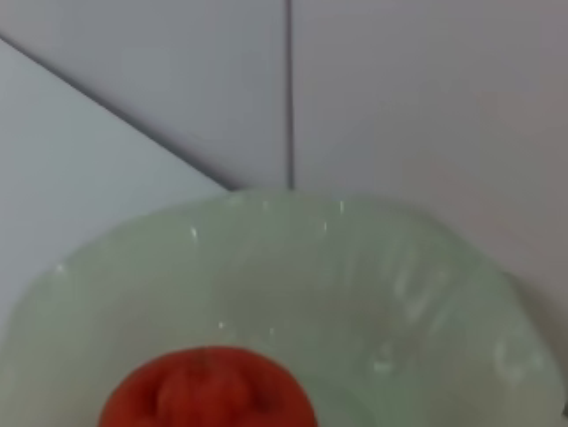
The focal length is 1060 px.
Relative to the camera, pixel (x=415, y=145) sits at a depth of 45.1 centimetres.
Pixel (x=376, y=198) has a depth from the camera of 48.4 centimetres.
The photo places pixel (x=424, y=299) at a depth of 45.3 centimetres.
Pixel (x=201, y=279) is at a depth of 47.0 centimetres.
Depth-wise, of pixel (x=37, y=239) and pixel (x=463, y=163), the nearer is pixel (x=463, y=163).
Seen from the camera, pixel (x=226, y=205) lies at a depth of 47.5 centimetres.
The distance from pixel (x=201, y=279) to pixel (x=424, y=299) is 9.7 centimetres.
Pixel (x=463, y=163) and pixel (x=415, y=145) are 2.6 centimetres apart.
